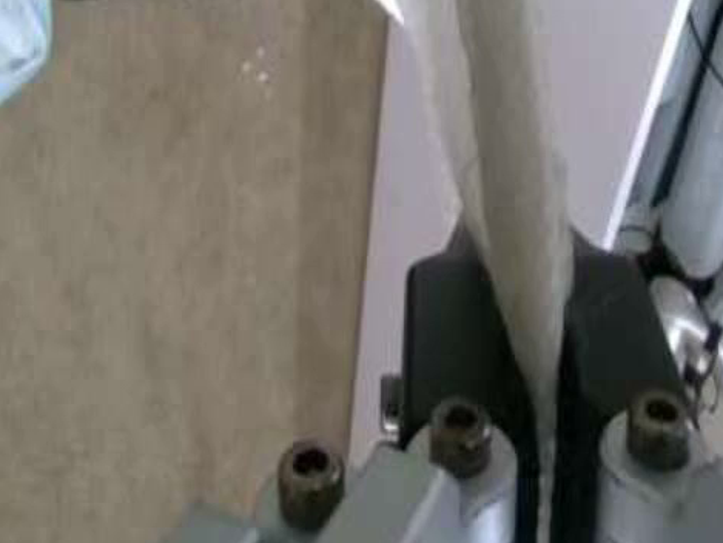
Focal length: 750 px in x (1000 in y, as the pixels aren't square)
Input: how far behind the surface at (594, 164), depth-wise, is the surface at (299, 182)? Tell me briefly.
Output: Roughly 0.26 m farther from the camera.
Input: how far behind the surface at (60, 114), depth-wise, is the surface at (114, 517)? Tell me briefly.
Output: Roughly 0.38 m farther from the camera.
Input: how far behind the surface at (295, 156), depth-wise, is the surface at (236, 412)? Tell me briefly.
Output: Roughly 0.20 m farther from the camera.
